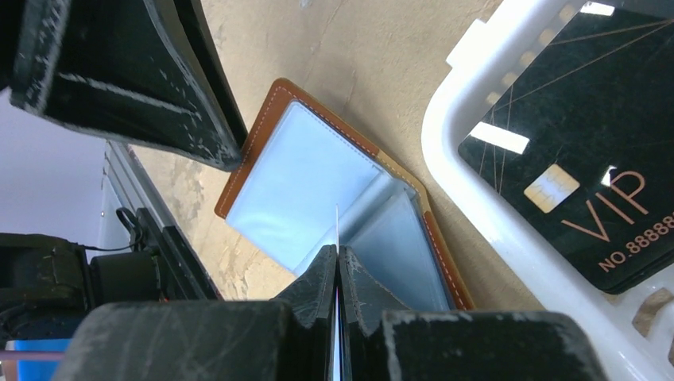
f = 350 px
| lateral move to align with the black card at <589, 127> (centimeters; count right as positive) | +6.3 |
